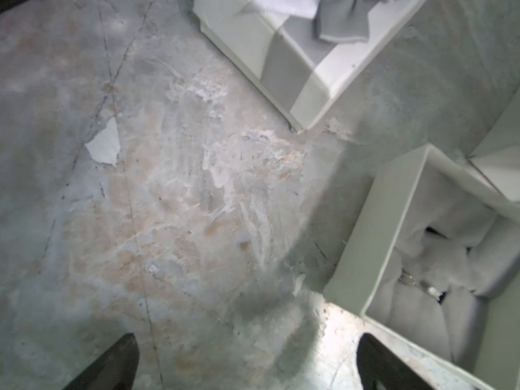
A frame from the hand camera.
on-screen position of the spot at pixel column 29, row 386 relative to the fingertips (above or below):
Below.
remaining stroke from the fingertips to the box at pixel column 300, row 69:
40 mm.
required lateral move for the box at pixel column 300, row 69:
Right.
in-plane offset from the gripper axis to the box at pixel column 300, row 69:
Right by 20 mm, up by 93 mm.
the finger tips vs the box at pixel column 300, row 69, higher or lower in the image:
Lower.
